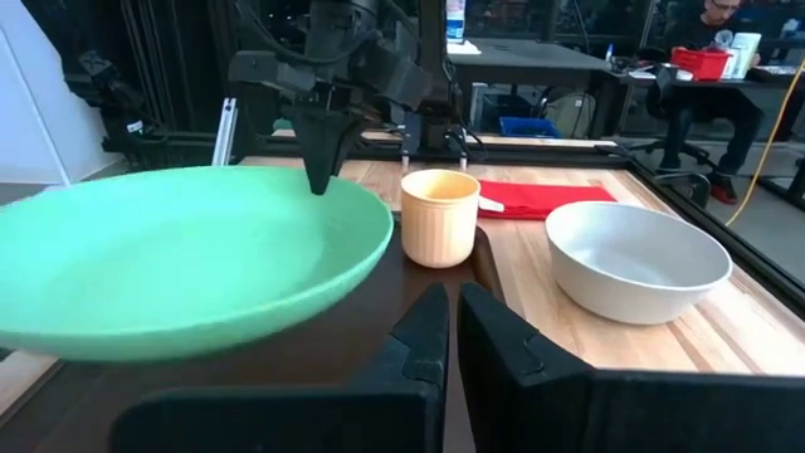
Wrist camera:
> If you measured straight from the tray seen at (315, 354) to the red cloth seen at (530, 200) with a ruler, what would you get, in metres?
0.405 metres
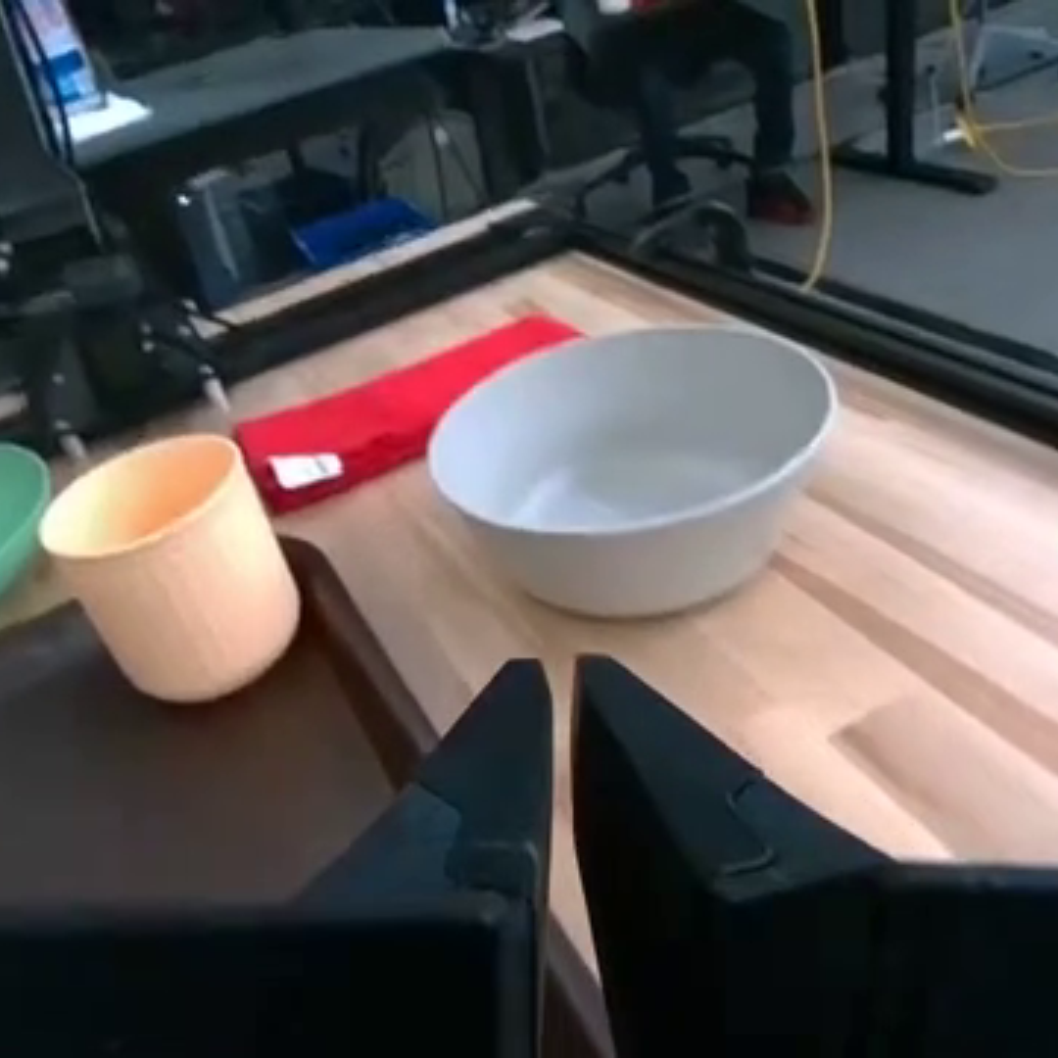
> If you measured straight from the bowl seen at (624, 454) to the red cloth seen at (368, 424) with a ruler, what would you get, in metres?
0.172 metres
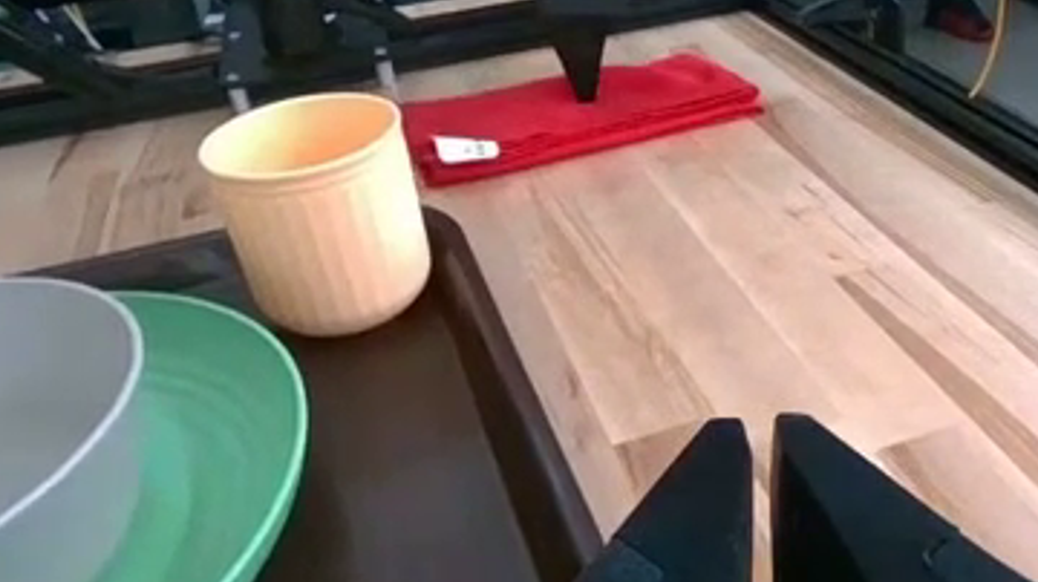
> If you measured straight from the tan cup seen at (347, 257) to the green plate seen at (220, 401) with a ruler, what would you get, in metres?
0.078 metres
